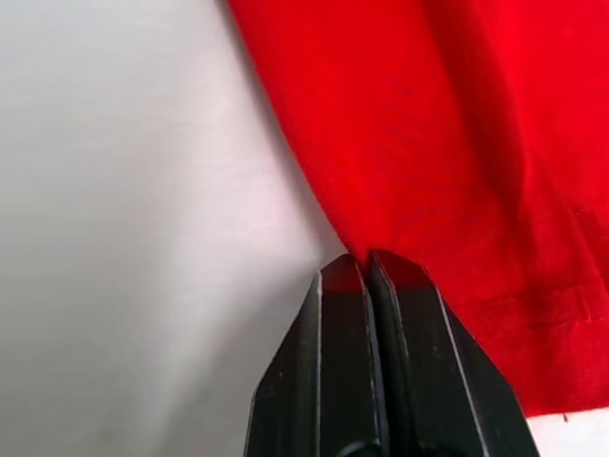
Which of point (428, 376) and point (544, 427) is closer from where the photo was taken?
point (428, 376)

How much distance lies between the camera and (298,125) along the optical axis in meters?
0.10

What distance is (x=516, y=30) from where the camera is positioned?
0.403 feet

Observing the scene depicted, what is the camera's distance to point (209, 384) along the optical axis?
9.5cm

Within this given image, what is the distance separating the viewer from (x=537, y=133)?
0.11 meters

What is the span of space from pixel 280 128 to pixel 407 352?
62 millimetres

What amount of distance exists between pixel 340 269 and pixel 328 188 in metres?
0.02

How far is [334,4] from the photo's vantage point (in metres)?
0.11

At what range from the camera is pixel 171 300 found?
0.320 feet

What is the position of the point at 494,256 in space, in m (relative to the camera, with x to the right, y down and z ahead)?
(0.039, 0.006, 0.102)

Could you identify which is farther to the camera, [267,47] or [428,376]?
[267,47]

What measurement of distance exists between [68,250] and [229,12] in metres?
0.06

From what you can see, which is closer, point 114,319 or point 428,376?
point 428,376

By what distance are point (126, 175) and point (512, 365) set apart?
84mm

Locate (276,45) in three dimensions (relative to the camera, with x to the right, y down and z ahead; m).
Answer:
(-0.006, -0.038, 0.107)

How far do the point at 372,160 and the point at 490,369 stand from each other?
0.170 feet

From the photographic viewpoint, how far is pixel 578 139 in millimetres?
115

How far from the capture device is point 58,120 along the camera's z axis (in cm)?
10.4

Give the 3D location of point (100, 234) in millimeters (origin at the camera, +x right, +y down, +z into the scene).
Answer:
(-38, 1, 99)

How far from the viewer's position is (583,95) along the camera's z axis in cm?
11.9

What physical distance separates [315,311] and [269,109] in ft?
0.18
